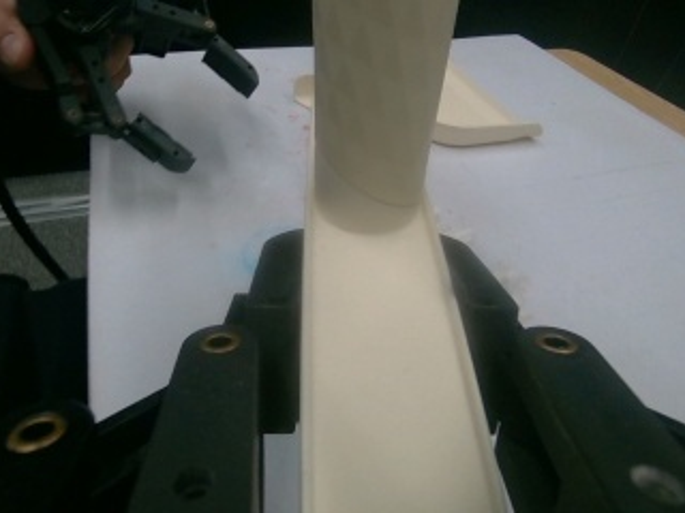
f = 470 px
[INFO] far object the spot at pixel (538,140) vs the spot at pixel (307,332): the spot at pixel (538,140)
[INFO] foreground pick, the spot at pixel (332,229) vs the spot at pixel (613,308): the spot at pixel (332,229)
[INFO] camera range to the spot at pixel (598,122): 43.4 centimetres
